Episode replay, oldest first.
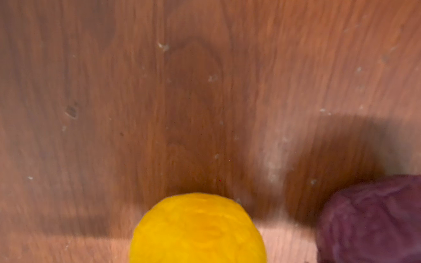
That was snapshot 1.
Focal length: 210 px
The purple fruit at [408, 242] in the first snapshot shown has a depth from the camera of three inches.
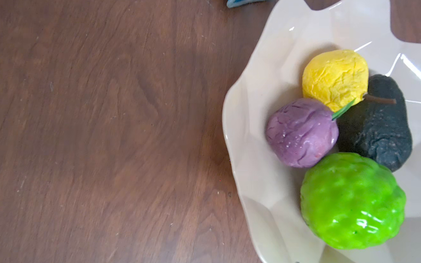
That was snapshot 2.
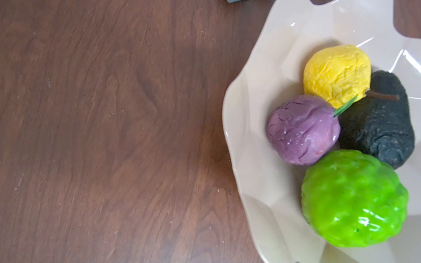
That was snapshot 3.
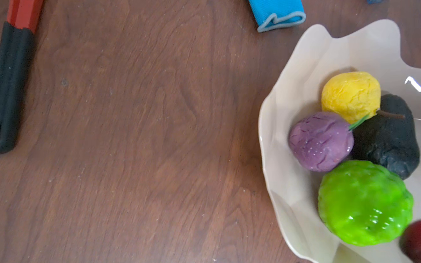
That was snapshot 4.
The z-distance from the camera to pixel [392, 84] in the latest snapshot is ten inches.
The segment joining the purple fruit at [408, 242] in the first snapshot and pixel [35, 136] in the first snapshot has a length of six inches.
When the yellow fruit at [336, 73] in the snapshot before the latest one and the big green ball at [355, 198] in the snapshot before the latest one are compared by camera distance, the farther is the yellow fruit.
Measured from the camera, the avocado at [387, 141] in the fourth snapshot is nine inches away.
